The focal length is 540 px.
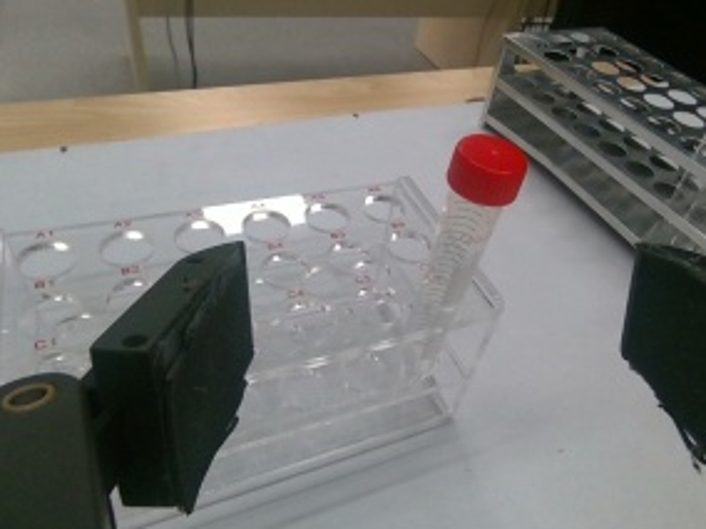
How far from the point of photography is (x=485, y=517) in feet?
0.658

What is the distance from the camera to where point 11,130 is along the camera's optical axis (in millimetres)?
384

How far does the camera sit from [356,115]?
41.4 centimetres

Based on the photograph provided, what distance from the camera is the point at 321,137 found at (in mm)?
385

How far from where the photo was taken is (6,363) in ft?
0.493

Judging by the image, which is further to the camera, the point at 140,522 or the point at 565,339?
the point at 565,339

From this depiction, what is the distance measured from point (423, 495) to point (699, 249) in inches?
8.17

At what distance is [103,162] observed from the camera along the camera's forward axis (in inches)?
13.19

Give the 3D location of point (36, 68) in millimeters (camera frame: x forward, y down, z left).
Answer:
(1816, -642, 1033)

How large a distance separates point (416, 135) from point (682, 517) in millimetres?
292

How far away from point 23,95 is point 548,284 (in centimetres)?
184.9

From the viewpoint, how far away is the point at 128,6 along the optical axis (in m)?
1.383

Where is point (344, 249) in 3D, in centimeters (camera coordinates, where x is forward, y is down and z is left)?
(19.9, -0.5, 0.3)

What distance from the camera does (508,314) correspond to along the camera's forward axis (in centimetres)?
28.0

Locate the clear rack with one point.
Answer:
[354,343]

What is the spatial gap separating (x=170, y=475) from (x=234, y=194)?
0.886 feet

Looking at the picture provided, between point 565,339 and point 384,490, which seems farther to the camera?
point 565,339

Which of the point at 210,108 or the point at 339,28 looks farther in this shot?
the point at 339,28
